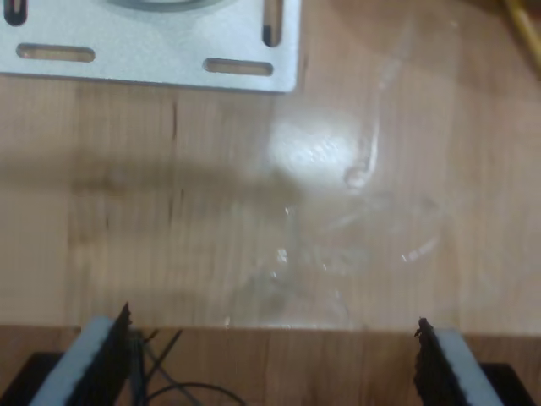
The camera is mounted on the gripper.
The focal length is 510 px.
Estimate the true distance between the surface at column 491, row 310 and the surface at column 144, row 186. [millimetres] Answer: 188 millimetres
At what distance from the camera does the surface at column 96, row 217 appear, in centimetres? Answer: 23.9 centimetres
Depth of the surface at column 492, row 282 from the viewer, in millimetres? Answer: 270 millimetres
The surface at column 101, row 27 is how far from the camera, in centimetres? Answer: 22.6 centimetres
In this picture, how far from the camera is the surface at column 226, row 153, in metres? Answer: 0.245 metres
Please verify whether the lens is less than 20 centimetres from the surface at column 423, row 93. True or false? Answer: false
